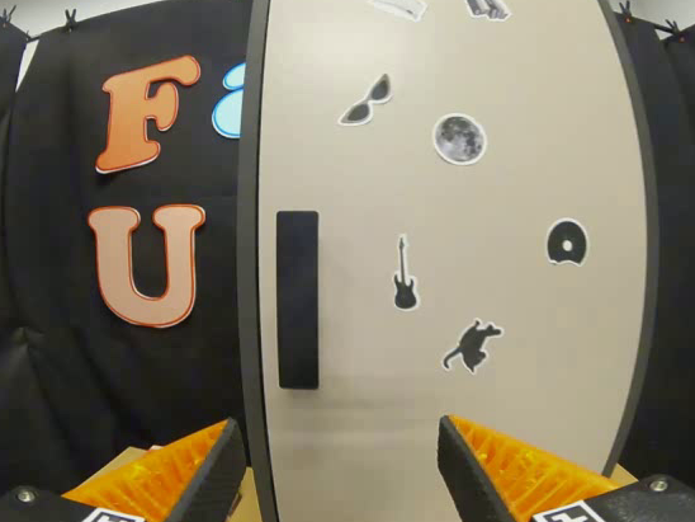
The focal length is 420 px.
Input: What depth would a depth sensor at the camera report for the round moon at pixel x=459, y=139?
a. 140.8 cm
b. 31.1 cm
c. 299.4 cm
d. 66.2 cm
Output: b. 31.1 cm
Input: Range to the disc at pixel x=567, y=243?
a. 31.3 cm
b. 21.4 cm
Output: a. 31.3 cm
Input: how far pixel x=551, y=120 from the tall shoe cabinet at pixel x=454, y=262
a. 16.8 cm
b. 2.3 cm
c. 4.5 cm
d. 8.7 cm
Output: a. 16.8 cm
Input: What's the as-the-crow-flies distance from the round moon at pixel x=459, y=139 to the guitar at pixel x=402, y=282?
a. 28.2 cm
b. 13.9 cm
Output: b. 13.9 cm
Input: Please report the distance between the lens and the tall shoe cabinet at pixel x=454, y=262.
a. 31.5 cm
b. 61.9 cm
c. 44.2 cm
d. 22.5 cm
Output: a. 31.5 cm
